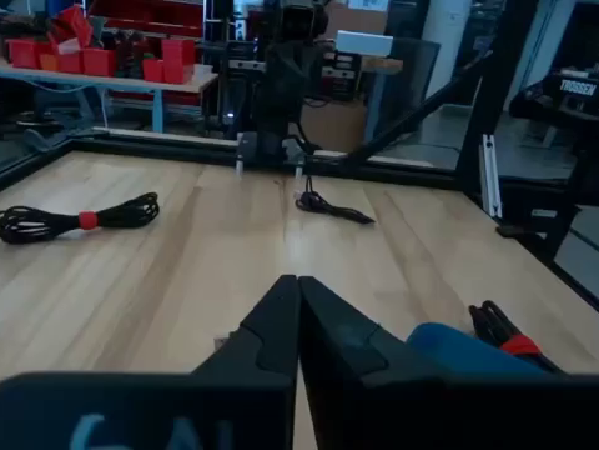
**What's the distance to point 33,115 from the camera position? Spell it out.**
Eleven feet

**Would you say point 170,30 or point 63,56 is farther from the camera?**
Point 170,30

**am i right that point 231,304 is further from camera than point 426,18
(yes/no)**
No

**So is point 553,34 further from the camera than 10 feet, would you say? (yes/no)**
Yes

**Depth reading at point 35,106? Spell it out.**
Eleven feet

**Measure the straight-line distance from point 231,304 to point 170,30. Spell it out.**
Fifteen feet

